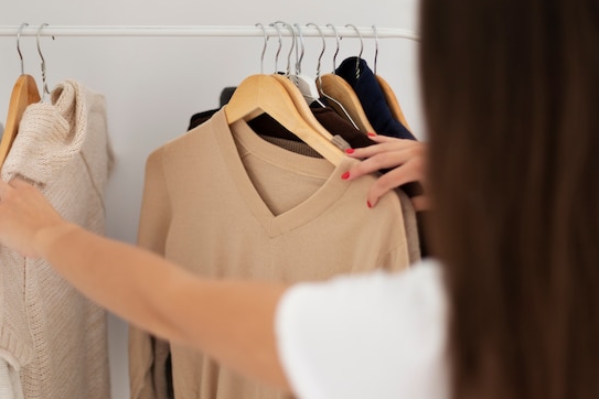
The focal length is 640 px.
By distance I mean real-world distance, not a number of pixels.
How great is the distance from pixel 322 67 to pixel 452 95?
84 cm

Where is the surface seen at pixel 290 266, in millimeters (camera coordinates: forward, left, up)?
(887, 12, -92)

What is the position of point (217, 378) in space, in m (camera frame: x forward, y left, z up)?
(0.98, 0.12, -0.27)

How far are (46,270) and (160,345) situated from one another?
0.78 feet

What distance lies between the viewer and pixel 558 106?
1.60ft

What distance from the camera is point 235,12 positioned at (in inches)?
47.8

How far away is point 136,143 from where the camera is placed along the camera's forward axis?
1235 mm

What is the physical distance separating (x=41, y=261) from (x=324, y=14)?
0.70 m

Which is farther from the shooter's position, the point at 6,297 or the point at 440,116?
the point at 6,297

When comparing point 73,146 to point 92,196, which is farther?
point 92,196

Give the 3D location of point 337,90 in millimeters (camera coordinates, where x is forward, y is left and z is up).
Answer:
(969, -57, 164)

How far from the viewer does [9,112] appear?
85 cm

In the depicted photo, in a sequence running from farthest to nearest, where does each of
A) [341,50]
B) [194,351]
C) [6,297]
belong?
[341,50] > [194,351] > [6,297]

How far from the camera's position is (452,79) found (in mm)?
495

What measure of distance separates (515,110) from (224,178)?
20.9 inches

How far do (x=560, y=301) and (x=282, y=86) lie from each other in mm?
505

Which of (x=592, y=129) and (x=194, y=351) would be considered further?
(x=194, y=351)

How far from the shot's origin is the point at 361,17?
126cm

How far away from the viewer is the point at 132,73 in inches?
47.6

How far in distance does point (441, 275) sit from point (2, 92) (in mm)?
977

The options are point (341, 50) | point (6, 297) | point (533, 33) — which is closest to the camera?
point (533, 33)

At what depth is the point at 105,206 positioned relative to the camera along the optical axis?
4.04ft

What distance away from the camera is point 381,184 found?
0.79 metres
